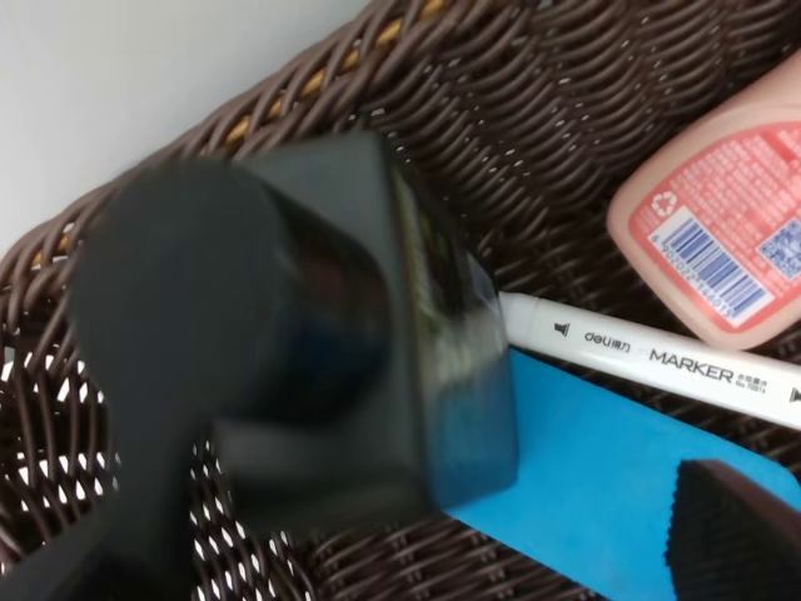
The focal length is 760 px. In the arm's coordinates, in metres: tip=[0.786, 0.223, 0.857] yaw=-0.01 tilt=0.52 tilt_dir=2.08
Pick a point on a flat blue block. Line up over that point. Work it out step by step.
Flat blue block: at (601, 481)
Where the gripper would land: (428, 491)
Error right in the picture ≈ 0.025 m
Error up in the picture ≈ -0.014 m
Picture right, in the arm's axes = (cos(yaw), sin(yaw)) = (cos(-0.01), sin(-0.01)) = (1.000, -0.010)
Picture up, in the arm's axes = (-sin(yaw), cos(yaw)) = (0.010, 1.000)
Move = error right · picture right + error up · picture up = 0.025 · (1.000, -0.010) + (-0.014) · (0.010, 1.000) = (0.025, -0.014) m
Target = tip + move = (0.786, 0.223) + (0.025, -0.014) = (0.811, 0.209) m
Length of the move = √(0.025² + (-0.014)²) = 0.029 m
Already lined up (within 0.02 m)? 0.029 ≥ 0.02, so no
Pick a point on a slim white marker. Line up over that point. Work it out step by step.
Slim white marker: at (651, 361)
Where the gripper would land: (428, 491)
Error right in the picture ≈ 0.039 m
Error up in the picture ≈ 0.018 m
Picture right, in the arm's axes = (cos(yaw), sin(yaw)) = (cos(-0.01), sin(-0.01)) = (1.000, -0.010)
Picture up, in the arm's axes = (-sin(yaw), cos(yaw)) = (0.010, 1.000)
Move = error right · picture right + error up · picture up = 0.039 · (1.000, -0.010) + 0.018 · (0.010, 1.000) = (0.039, 0.018) m
Target = tip + move = (0.786, 0.223) + (0.039, 0.018) = (0.825, 0.241) m
Length of the move = √(0.039² + 0.018²) = 0.043 m
Already lined up (within 0.02 m)? 0.043 ≥ 0.02, so no
